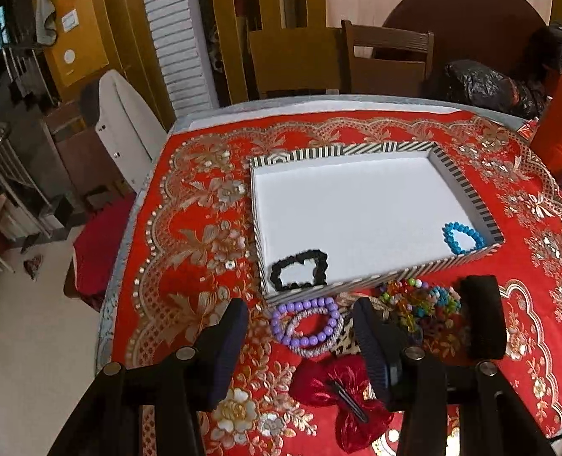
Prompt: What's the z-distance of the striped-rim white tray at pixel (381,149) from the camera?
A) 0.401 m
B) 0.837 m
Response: A

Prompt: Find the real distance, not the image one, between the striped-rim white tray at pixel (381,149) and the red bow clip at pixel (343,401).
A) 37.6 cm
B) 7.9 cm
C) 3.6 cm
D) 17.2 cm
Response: A

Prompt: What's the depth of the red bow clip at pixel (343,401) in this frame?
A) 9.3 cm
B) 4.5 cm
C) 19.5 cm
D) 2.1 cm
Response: C

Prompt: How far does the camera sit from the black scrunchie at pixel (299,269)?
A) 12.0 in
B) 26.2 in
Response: A

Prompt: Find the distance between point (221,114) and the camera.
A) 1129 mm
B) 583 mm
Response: B

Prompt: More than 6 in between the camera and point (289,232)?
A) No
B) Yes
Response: B

